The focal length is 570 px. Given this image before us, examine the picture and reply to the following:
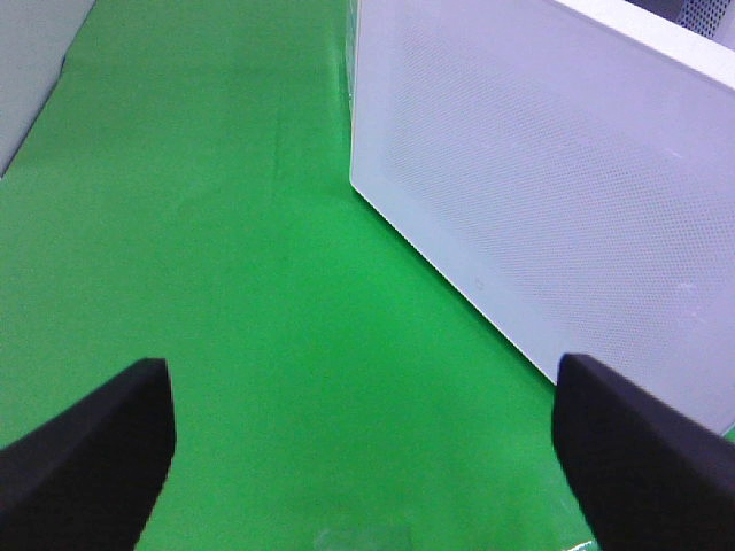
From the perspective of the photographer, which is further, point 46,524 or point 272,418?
point 272,418

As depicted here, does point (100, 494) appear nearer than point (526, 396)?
Yes

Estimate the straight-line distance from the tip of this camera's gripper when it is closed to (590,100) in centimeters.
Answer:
21.9

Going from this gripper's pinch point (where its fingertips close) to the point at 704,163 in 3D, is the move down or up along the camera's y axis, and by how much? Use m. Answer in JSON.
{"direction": "up", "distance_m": 0.069}

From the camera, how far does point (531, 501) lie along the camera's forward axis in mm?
347

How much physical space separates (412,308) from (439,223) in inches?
2.73

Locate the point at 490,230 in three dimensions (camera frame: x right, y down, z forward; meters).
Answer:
(0.084, -0.014, 0.381)

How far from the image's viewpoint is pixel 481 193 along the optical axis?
0.374 meters

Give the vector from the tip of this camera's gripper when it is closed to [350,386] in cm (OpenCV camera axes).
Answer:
(-1.0, 6.3, 27.4)

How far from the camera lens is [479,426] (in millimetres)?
378

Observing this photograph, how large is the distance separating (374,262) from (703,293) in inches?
9.92

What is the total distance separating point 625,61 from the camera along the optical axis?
10.08 inches

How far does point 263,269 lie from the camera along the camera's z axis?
0.464 metres

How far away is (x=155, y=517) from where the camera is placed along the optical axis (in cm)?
33.5

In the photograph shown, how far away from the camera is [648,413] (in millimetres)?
92

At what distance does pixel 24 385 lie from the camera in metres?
0.388

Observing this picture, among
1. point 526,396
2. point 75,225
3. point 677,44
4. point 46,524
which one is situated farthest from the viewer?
point 75,225

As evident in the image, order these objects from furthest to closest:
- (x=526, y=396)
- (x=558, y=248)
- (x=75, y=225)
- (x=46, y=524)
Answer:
1. (x=75, y=225)
2. (x=526, y=396)
3. (x=558, y=248)
4. (x=46, y=524)

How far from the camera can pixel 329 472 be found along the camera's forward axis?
0.355m

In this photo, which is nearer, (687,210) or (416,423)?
(687,210)

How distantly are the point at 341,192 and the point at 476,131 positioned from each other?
0.648ft

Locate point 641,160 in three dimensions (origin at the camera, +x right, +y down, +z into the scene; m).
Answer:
(0.130, -0.043, 0.269)

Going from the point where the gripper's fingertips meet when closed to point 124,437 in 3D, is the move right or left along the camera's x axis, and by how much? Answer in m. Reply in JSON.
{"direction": "left", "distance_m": 0.041}

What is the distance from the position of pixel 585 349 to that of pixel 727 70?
182 mm

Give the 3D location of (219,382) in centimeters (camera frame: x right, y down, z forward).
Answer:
(-10.1, 9.2, 39.4)

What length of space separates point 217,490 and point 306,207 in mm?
253

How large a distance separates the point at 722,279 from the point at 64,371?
401 millimetres
